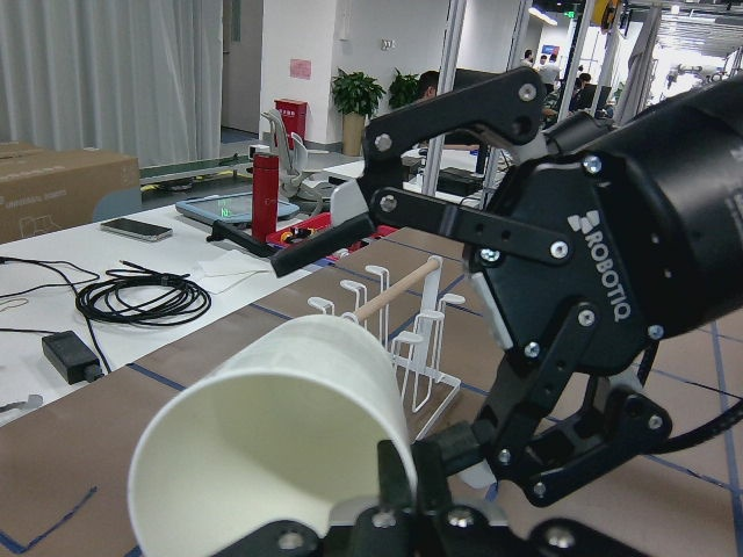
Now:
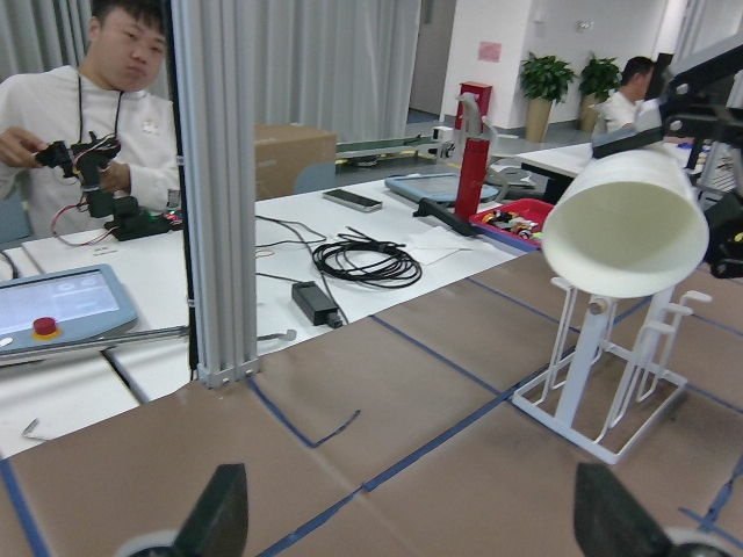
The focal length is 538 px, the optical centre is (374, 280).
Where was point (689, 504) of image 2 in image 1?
hidden
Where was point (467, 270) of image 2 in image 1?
[257, 295]
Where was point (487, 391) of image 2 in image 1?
hidden
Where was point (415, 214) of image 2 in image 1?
[208, 238]
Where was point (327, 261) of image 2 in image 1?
[95, 304]
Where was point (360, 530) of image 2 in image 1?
out of view
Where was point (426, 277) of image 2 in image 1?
[215, 307]
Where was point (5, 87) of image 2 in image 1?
out of view
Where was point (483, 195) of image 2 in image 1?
[281, 213]
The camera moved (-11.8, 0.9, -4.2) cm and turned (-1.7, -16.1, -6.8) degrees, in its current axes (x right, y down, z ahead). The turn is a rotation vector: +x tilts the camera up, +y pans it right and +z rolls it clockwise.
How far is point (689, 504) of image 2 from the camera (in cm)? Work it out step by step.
In image 1: hidden, so can't triangulate
Depth: about 54.9 cm
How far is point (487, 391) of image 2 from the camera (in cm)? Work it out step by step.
In image 1: hidden, so can't triangulate
Depth: about 68.0 cm
